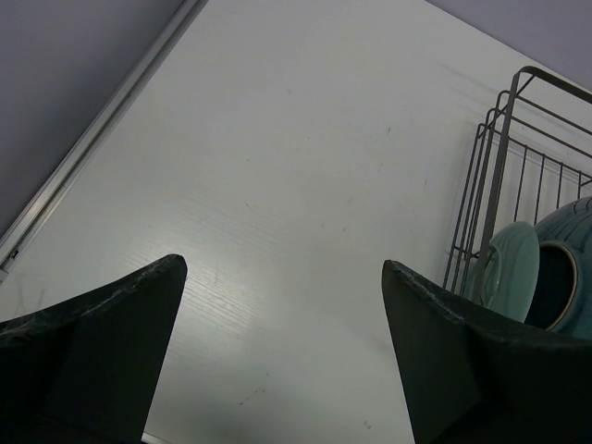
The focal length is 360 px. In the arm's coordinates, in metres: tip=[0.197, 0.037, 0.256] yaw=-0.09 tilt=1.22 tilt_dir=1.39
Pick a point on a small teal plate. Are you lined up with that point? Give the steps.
Small teal plate: at (511, 277)
Going straight down, the gripper lands at: (236, 315)
Error right in the picture ≈ 0.230 m
Error up in the picture ≈ 0.027 m
Picture right, in the arm's axes = (cos(yaw), sin(yaw)) = (cos(-0.09), sin(-0.09)) = (0.996, -0.090)
Picture up, in the arm's axes = (-sin(yaw), cos(yaw)) = (0.090, 0.996)
Move = error right · picture right + error up · picture up = 0.230 · (0.996, -0.090) + 0.027 · (0.090, 0.996) = (0.232, 0.006) m
Goal = tip + move = (0.197, 0.037) + (0.232, 0.006) = (0.429, 0.043) m
Distance to move = √(0.232² + 0.006²) = 0.232 m
Lined up (within 0.02 m)? 0.232 ≥ 0.02, so no
